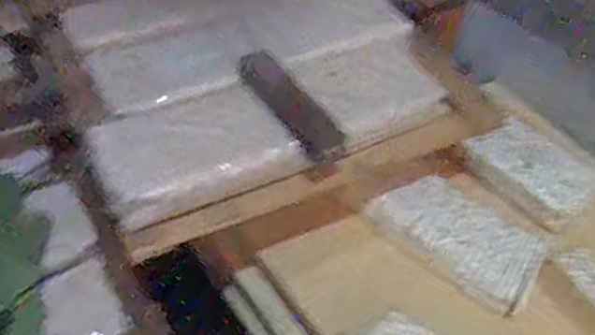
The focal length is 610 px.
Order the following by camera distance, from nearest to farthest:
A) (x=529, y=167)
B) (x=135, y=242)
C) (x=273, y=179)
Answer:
(x=135, y=242)
(x=273, y=179)
(x=529, y=167)

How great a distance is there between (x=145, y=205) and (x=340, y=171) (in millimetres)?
166

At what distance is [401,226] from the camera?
596mm

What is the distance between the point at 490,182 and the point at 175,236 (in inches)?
13.57

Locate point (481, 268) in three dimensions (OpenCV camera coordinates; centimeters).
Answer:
(17.2, 9.4, 56.7)

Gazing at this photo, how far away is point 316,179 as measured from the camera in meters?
0.51

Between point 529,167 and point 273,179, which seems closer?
point 273,179

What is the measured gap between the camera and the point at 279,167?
49.1 centimetres

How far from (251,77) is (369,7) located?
217mm

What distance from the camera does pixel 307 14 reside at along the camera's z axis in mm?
668

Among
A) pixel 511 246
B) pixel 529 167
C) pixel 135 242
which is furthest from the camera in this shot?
pixel 529 167

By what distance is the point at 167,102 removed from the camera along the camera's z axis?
1.695ft

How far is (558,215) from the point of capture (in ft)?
2.00

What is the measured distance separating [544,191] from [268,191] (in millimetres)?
307

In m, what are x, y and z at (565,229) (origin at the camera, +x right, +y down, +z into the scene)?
(0.266, 0.062, 0.602)

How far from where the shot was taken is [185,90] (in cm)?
52.7

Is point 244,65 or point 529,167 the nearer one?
point 244,65

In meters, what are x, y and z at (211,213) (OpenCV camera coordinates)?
(-0.067, 0.036, 0.476)

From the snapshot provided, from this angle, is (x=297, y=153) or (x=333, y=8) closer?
(x=297, y=153)

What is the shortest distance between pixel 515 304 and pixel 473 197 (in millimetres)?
118

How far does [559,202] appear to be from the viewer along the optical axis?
24.35 inches

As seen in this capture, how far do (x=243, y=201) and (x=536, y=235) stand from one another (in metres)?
0.29

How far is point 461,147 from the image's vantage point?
2.150ft
